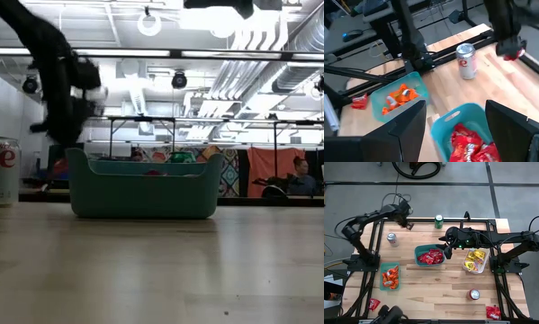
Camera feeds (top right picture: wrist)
Q1. Up or down in the image to point at the red packets at <470, 144>?
A) down
B) up
A1. A

Q2. Where does the red packets at <470, 144> sit laterally compared with the fingertips?
A) 52 mm right
B) 52 mm left
A2. A

Q3. If we only count the gripper's forward direction, how far is the red packets at <470, 144> from the fingertips?
A) 279 mm
B) 175 mm
A3. B

